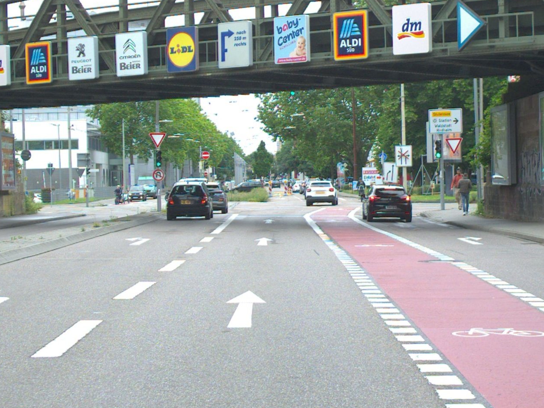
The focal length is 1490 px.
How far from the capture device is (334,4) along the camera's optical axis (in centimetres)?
5745

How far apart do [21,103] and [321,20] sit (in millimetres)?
23992

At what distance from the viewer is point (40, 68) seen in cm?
5370

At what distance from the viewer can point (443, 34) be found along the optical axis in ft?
145

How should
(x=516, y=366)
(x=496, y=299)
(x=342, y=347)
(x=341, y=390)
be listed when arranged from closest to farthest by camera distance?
(x=341, y=390)
(x=516, y=366)
(x=342, y=347)
(x=496, y=299)

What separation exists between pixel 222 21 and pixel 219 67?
1.58 meters

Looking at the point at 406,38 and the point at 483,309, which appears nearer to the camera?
the point at 483,309

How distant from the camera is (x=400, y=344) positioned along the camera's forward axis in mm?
13547

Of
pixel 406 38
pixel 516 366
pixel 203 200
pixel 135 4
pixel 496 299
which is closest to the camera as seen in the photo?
pixel 516 366

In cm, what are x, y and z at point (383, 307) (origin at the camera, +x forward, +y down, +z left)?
(1720, 119, -130)

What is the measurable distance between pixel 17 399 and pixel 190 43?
39.9 m

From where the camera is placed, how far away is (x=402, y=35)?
152ft

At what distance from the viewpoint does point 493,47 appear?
43.5 m

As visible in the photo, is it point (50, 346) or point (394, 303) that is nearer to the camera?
point (50, 346)

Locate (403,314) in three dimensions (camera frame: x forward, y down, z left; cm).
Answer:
(1640, 121, -146)

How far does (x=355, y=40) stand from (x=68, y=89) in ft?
50.6

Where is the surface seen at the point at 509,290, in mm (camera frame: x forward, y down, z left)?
(19666, 1133, -3144)

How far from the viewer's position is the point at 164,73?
50700mm

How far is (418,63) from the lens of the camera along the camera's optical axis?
4996 cm

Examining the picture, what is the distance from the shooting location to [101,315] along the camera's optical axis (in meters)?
16.3

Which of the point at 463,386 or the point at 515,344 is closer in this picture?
the point at 463,386

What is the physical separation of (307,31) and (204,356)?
115 ft

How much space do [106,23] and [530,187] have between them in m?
15.9
